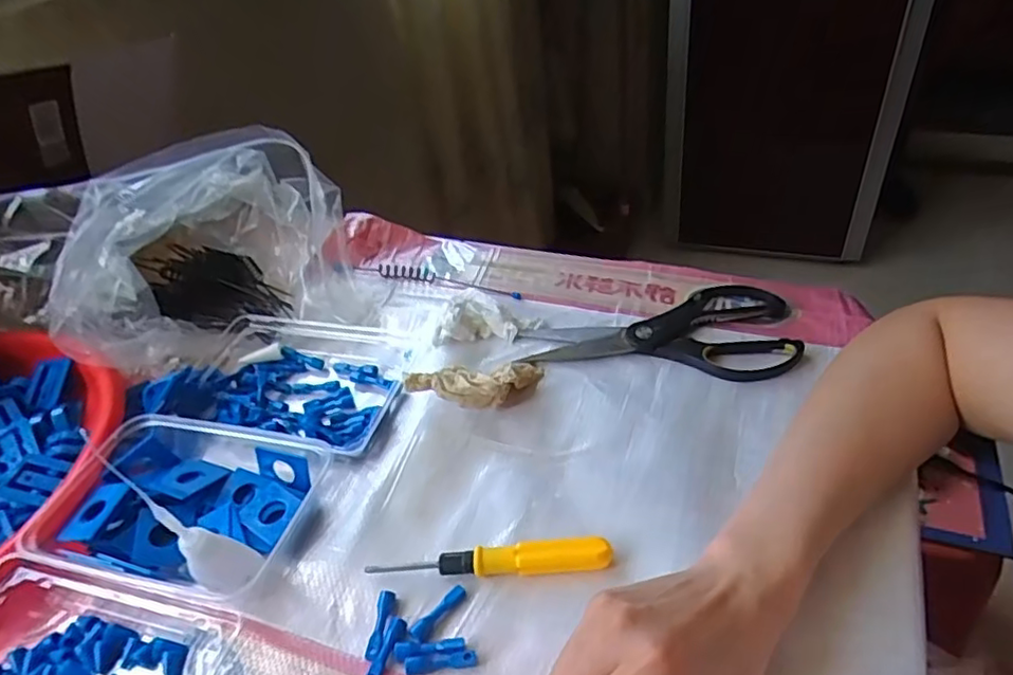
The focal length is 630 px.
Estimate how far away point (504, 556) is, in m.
0.371
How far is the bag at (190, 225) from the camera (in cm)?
54.4
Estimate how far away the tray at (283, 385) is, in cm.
49.6
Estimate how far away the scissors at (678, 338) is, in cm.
52.0
